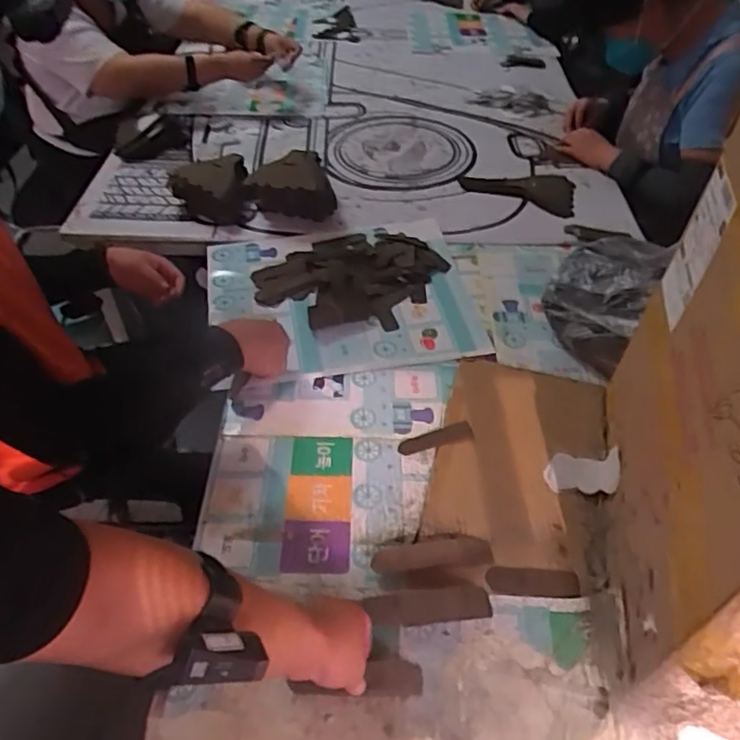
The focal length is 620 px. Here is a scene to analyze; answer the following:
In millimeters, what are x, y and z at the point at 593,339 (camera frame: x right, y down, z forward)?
(345, -46, 955)

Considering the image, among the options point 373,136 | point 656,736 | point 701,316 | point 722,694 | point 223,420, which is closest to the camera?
point 722,694

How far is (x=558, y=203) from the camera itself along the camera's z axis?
1.343m

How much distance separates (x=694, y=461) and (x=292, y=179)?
34.67 inches

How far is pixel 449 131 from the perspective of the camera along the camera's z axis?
5.145 feet

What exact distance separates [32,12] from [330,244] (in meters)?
0.628

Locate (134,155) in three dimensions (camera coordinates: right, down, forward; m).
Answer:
(-0.552, -0.503, 1.455)

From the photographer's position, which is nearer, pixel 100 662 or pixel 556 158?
pixel 100 662

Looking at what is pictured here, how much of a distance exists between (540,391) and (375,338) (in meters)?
0.277

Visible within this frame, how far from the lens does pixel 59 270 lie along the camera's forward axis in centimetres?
106.8

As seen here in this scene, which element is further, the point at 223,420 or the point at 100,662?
the point at 223,420

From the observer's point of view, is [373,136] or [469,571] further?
[373,136]

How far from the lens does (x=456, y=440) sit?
34.33 inches

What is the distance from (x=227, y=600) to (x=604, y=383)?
662 millimetres

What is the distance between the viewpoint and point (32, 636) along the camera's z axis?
0.362m

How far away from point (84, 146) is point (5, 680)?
129.3 cm

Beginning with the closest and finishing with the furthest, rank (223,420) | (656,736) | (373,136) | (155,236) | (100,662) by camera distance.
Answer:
(100,662) < (656,736) < (223,420) < (155,236) < (373,136)

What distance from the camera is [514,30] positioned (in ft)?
7.126

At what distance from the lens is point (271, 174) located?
1.209 m

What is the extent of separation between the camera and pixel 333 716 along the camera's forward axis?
634 millimetres

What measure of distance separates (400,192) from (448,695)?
100.9 cm

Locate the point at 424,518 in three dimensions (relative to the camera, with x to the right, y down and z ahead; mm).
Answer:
(69, 188, 786)

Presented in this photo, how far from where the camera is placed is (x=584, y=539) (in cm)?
76.2
